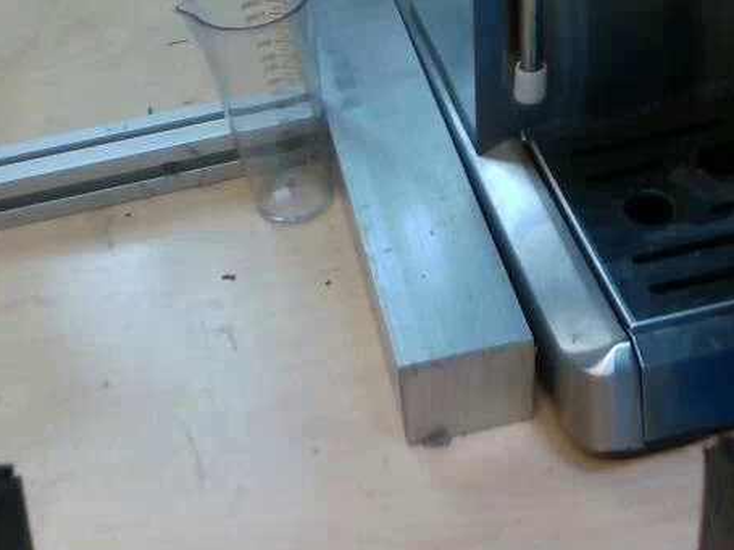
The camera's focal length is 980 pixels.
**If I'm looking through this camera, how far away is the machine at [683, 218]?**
The machine at [683, 218] sits about 0.379 m away.

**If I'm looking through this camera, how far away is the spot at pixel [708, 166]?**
The spot at pixel [708, 166] sits about 0.399 m away.

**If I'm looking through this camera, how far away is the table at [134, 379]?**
The table at [134, 379] sits about 0.424 m away.

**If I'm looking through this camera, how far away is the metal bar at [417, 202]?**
The metal bar at [417, 202] sits about 0.408 m away.

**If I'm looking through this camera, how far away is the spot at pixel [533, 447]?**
The spot at pixel [533, 447] sits about 0.381 m away.

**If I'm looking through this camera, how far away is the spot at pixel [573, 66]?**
The spot at pixel [573, 66] sits about 0.404 m away.

